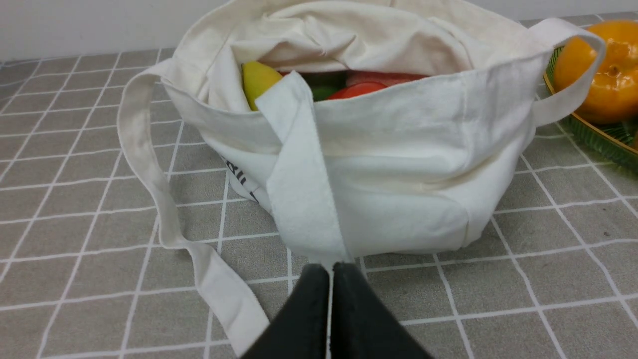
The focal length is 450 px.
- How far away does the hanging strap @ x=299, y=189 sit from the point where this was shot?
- Around 19.1 cm
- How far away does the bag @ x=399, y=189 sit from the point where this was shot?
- Around 23.9 cm
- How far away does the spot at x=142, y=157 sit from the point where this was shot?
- Around 29.8 cm
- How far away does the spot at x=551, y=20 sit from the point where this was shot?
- Around 27.2 cm
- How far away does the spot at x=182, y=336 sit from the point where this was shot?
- Around 25.4 cm
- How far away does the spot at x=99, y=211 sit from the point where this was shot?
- Around 33.1 cm
